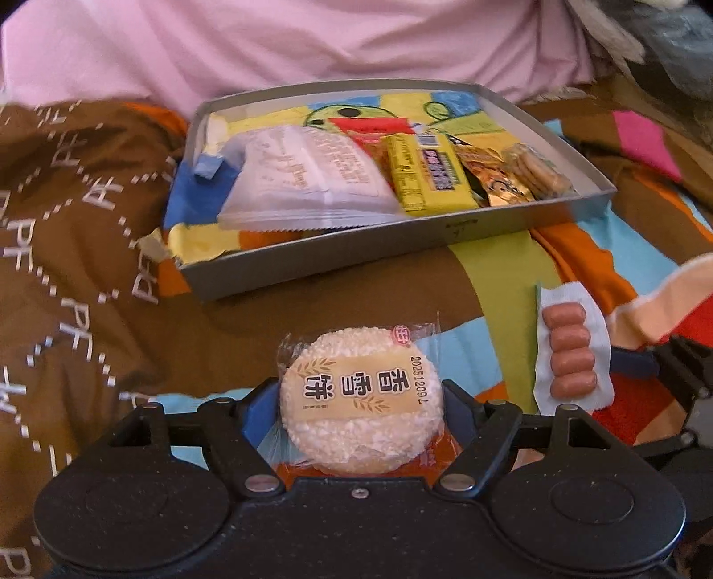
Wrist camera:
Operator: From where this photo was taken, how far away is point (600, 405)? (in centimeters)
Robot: around 16 cm
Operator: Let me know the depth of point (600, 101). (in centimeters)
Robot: around 30 cm
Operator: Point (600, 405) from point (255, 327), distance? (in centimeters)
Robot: around 22 cm
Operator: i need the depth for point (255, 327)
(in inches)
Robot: around 7 in
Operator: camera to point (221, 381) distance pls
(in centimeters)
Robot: around 17 cm
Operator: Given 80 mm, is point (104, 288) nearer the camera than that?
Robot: no
